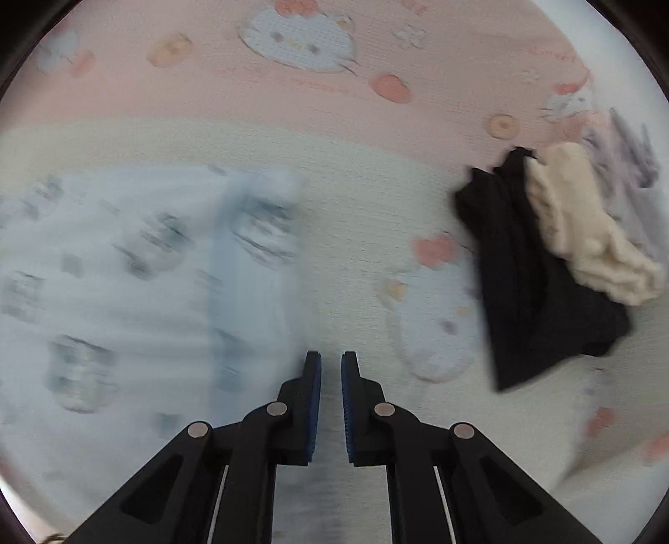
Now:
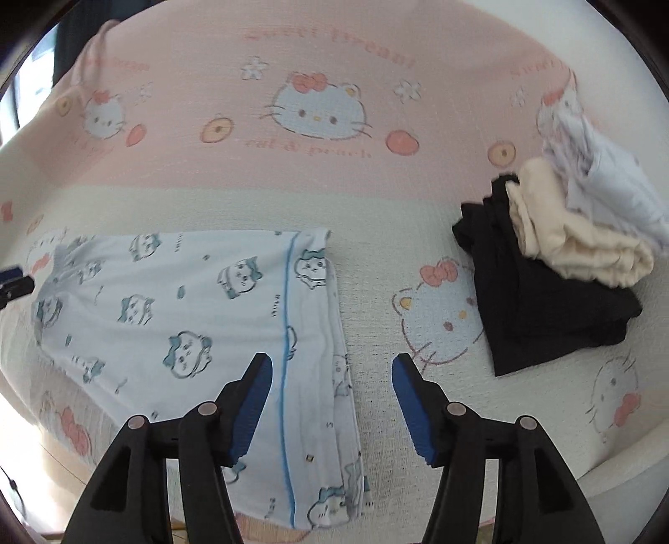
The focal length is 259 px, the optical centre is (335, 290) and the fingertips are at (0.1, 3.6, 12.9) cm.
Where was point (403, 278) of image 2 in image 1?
[394, 254]
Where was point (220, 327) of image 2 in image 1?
[125, 329]
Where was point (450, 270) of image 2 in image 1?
[449, 249]
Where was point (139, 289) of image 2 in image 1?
[33, 265]
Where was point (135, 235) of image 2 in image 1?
[42, 182]
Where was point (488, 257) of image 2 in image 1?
[504, 241]
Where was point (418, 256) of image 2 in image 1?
[410, 225]
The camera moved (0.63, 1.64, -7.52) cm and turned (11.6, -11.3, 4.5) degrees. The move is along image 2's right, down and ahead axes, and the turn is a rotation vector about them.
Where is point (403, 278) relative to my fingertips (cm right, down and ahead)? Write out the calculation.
Same point in image 1: (394, 254)
Lens distortion: small
With the camera's turn undone = (394, 254) rotated by (-11.6, 11.3, -4.5) degrees = (449, 299)
Parallax in x = 449 − 403 = 46 px
Pixels from centre = 449 − 335 = 114 px
Depth = (focal length × move right − pixels from centre × move ahead) ÷ parallax = (259 × 0.63 − 114 × (-7.52)) ÷ 46 = (163.17 − (-857.28)) ÷ 46 = 1020.45 ÷ 46 = 22.2 cm
Right of the camera ≈ 6.0 cm
Down from the camera ≈ -1.1 cm
Offset = (right, down, depth) − fingertips = (6.0, -1.1, 22.2) − (0.1, 3.6, 12.9) = (5.9, -4.7, 9.3) cm
Between the fingers? no
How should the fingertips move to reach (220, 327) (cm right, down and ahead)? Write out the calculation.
Same point in image 1: (125, 329)
Lens distortion: too large to triangulate
Depth ≈ 17.4 cm
Right of the camera ≈ -8.4 cm
Down from the camera ≈ 2.7 cm
Offset = (right, down, depth) − fingertips = (-8.4, 2.7, 17.4) − (0.1, 3.6, 12.9) = (-8.5, -0.9, 4.5) cm
Between the fingers? no
